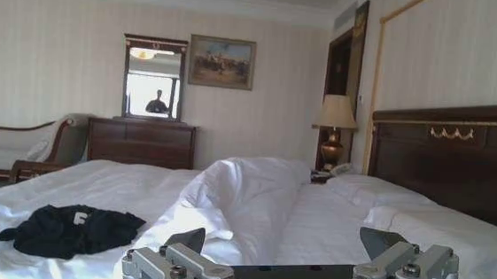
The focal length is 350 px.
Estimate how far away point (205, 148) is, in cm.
443.2
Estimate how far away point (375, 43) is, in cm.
309.5
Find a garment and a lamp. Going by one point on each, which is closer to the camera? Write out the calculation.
Garment: pixel (65, 232), depth ≈ 102.1 cm
Lamp: pixel (337, 115), depth ≈ 316.2 cm
Compare the depths: 102.1 < 316.2
Closer: garment
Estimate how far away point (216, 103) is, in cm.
439.4
